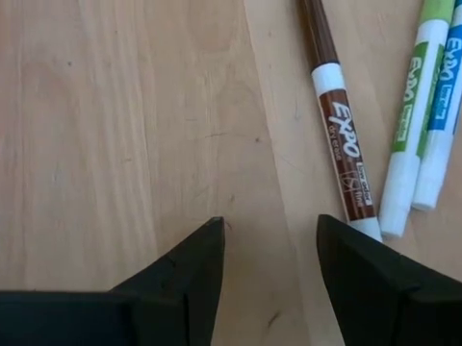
[request] For the green marker at (409, 115) to come early in a sideways sweep across the picture, which side should the sweep start on, left or right?
[reply] right
[request] Scanning the camera image from right to left, does the green marker at (409, 115) show up earlier than the gripper?
[reply] yes
[request] If the photo is flipped horizontally, on which side of the blue marker at (443, 96) would the brown marker at (337, 126) appear: left or right?
[reply] right
[request] Suppose the brown marker at (337, 126) and a cup placed at the exact middle of the image trade positions. Which way does the cup travel, left or right?
[reply] right
